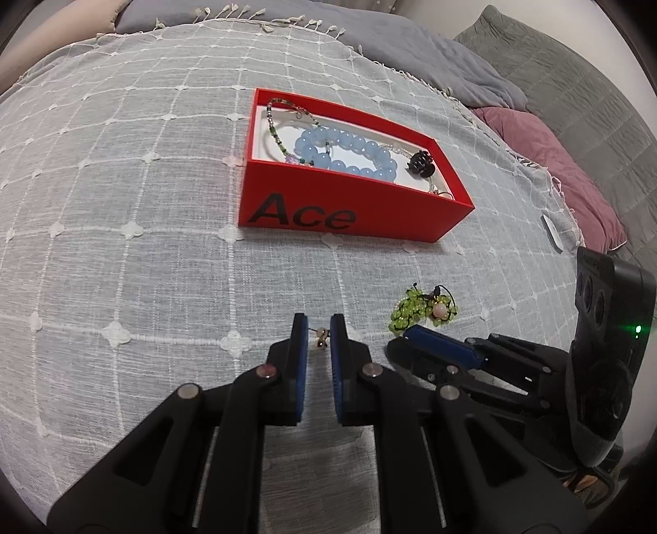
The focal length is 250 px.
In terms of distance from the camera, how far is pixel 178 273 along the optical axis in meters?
0.136

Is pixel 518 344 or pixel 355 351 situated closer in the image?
pixel 355 351

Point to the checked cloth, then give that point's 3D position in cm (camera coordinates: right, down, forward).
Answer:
[123, 247], at (-12.6, -0.8, 12.8)

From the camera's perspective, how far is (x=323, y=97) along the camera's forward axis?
29.2 centimetres

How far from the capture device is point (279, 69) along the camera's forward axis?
1.016 feet

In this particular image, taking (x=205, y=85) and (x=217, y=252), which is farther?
(x=205, y=85)

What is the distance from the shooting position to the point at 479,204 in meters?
0.301

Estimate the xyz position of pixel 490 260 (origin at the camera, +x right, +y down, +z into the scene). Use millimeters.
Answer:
(201, 1, 246)

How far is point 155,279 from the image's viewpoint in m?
0.129

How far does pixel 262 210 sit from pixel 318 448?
147 mm

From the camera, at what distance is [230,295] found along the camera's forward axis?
0.142 m

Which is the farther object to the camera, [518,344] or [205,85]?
[205,85]

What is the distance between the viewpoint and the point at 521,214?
0.363 meters

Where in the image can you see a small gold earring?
(321, 337)

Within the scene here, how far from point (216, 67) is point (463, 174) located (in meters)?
0.403

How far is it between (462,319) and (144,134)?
1.096 ft

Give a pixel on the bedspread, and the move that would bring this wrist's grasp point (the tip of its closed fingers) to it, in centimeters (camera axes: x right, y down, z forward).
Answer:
(123, 206), offset (-13.9, -7.3, 0.9)

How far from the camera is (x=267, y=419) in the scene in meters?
0.065

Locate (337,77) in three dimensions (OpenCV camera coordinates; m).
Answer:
(0.034, -0.324, 0.365)

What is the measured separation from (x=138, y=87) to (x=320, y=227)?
30.1 cm
